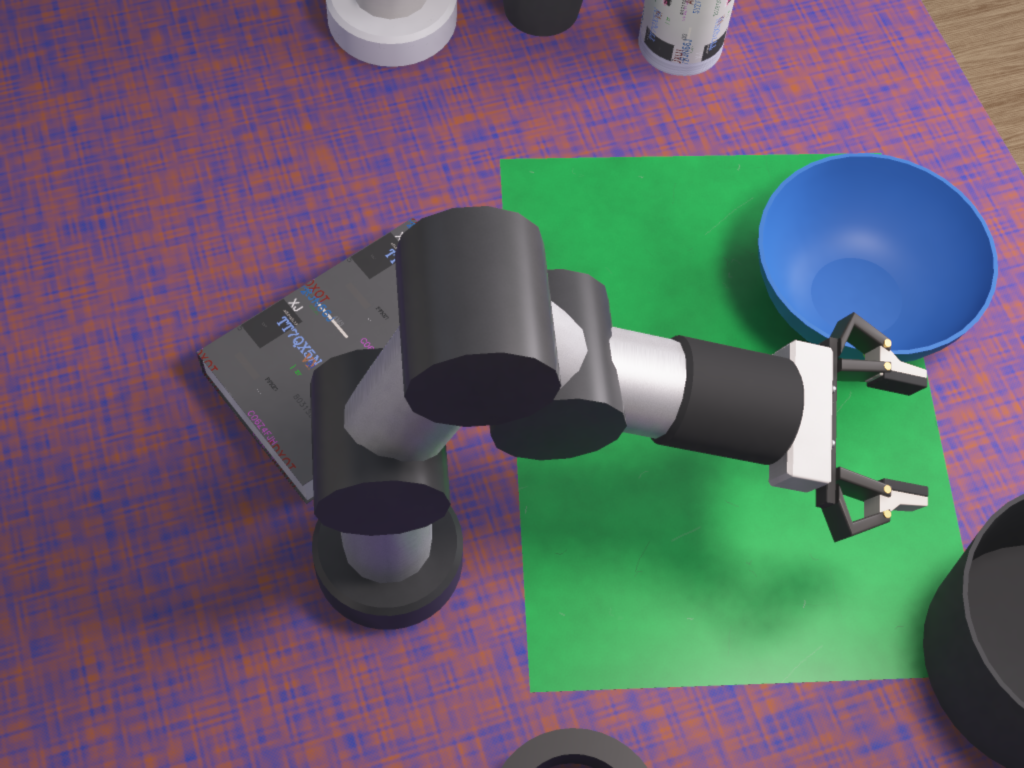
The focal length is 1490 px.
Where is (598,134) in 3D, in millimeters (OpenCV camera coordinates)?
(69, -198, 1185)

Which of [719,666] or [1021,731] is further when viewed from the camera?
[719,666]

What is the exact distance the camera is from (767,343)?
1099mm

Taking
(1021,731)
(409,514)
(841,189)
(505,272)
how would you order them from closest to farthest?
(505,272), (409,514), (1021,731), (841,189)

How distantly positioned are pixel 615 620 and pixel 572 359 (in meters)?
0.27

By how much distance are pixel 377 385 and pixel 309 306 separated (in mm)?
304

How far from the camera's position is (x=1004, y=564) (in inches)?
40.09

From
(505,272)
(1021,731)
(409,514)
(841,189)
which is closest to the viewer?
(505,272)

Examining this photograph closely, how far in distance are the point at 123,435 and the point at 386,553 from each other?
0.790 ft

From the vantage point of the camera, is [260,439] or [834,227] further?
[834,227]

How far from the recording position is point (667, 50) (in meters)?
1.20

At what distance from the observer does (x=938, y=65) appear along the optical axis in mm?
1233

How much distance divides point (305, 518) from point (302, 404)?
78 mm

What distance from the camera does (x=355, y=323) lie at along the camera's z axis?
1057 millimetres

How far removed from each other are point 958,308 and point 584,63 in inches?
14.28

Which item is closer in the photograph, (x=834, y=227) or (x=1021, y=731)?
(x=1021, y=731)

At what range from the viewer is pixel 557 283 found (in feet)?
2.70

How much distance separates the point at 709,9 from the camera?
1.15 m

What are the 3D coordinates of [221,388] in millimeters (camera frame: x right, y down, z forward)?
(-205, 3, 1052)

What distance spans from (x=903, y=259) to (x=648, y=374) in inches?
15.09

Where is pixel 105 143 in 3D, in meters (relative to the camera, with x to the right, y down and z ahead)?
(-0.317, -0.187, 1.161)

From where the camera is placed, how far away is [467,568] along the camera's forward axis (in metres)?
1.01

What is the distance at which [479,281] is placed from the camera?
70.1cm
